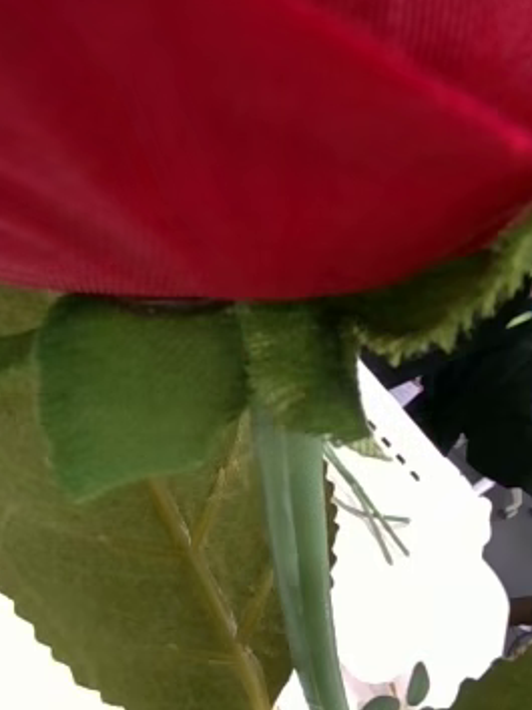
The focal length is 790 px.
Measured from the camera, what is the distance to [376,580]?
0.778 meters

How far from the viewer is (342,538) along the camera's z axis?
789 mm

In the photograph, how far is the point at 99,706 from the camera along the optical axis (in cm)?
47.7

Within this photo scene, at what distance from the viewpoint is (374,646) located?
0.662 m

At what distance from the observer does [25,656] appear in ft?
1.539

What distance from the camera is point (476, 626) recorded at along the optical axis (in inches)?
34.60
